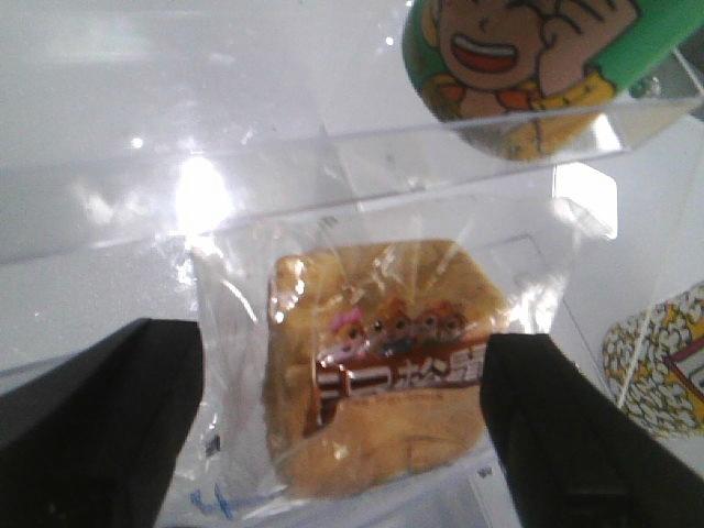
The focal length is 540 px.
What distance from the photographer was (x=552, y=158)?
0.564 feet

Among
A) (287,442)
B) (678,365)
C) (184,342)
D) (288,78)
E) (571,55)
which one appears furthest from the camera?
(288,78)

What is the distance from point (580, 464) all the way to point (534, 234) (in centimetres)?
37.9

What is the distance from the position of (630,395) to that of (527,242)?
12.9 centimetres

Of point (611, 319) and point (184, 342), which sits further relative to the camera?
point (611, 319)

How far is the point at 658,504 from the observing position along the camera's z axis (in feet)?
0.22

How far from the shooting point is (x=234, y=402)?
0.512ft

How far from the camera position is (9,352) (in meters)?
0.26

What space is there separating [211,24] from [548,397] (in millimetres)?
391

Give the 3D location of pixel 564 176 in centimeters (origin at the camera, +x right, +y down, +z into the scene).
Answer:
(18.7, -5.6, 47.8)

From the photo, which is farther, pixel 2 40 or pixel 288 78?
pixel 288 78

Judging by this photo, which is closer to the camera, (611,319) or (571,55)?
(571,55)

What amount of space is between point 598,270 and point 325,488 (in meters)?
0.35

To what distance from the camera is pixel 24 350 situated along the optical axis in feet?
0.87

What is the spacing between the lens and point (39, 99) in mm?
329

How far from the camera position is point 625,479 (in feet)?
0.23

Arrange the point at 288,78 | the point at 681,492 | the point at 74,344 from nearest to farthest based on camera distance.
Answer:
1. the point at 681,492
2. the point at 74,344
3. the point at 288,78

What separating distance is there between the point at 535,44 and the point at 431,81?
3.4 centimetres

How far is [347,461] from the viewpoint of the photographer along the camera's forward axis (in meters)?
0.17

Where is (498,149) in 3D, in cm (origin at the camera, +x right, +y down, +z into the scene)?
(4.4, -2.8, 16.5)

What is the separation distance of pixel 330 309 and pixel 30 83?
0.956 ft

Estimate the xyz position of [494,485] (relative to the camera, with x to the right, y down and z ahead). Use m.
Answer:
(0.085, 0.149, 0.328)

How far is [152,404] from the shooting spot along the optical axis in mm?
83
